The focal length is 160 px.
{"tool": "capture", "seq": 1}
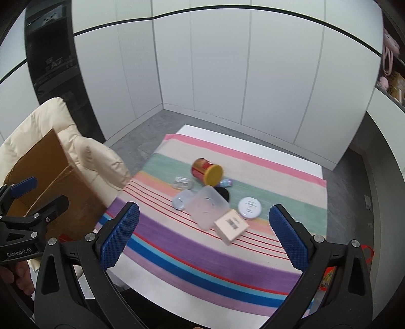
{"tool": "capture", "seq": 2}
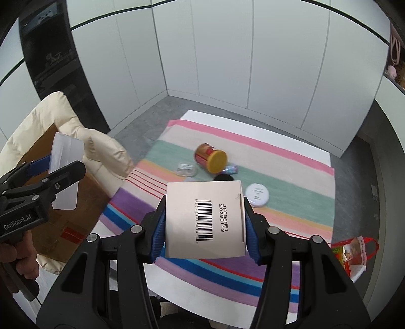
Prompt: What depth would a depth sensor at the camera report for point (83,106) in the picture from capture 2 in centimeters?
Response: 86.1

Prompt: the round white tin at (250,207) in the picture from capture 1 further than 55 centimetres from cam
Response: No.

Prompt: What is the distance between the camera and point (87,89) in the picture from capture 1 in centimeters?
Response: 82.2

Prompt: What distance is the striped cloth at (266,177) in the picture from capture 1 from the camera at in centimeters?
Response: 41.5

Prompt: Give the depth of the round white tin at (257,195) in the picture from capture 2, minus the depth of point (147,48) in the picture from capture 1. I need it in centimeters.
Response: -75.9

